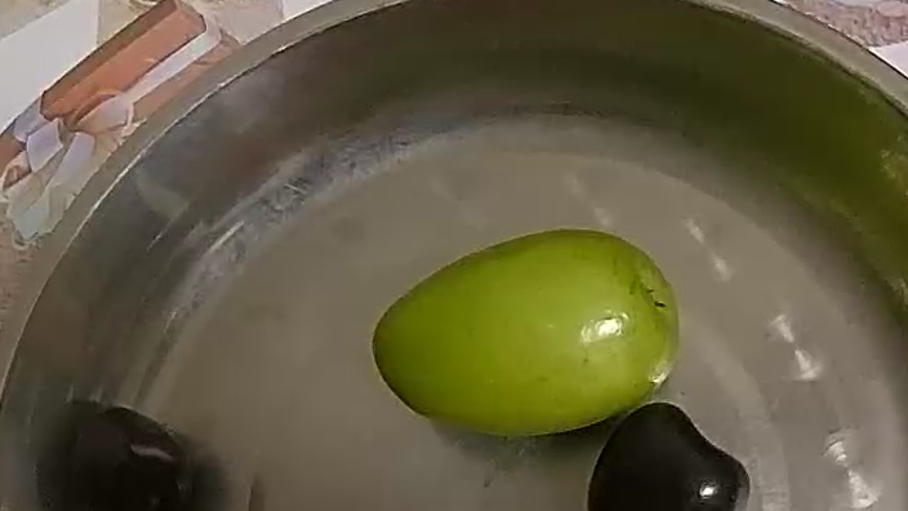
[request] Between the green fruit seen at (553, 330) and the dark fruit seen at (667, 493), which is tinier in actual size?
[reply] dark fruit
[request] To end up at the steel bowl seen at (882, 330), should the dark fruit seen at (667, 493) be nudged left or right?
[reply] right
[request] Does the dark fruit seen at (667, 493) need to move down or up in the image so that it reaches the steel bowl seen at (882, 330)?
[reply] up
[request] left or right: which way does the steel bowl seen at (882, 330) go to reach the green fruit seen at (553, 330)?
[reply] left
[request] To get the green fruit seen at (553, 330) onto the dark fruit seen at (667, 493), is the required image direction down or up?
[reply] down
